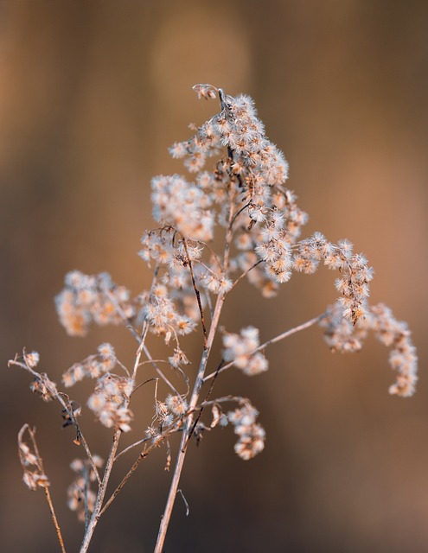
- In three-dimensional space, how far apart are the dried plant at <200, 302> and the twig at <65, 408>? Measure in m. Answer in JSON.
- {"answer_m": 0.057}
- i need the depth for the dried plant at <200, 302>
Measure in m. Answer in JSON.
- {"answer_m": 0.281}
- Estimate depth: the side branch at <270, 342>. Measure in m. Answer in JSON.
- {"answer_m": 0.295}
